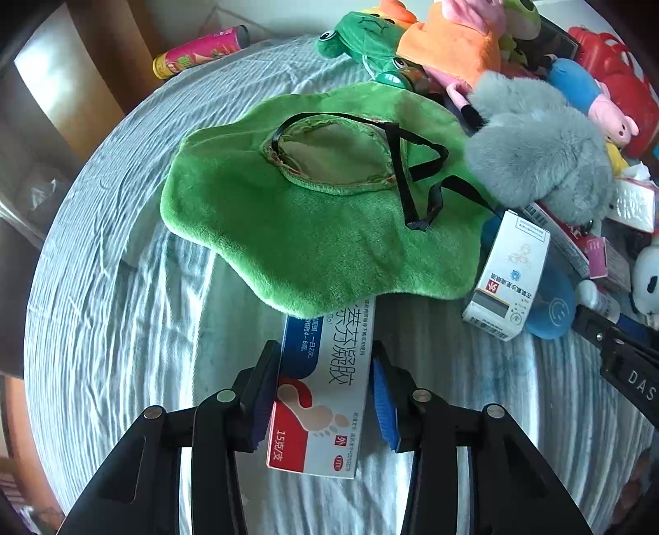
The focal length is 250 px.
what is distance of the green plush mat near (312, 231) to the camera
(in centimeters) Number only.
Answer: 11.1
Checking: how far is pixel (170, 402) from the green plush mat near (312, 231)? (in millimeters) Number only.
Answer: 129
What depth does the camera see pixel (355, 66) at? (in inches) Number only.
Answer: 9.5
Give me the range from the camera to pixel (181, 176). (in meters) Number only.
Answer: 0.102
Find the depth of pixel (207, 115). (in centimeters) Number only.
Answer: 22.1
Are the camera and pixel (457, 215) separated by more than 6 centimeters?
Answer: yes
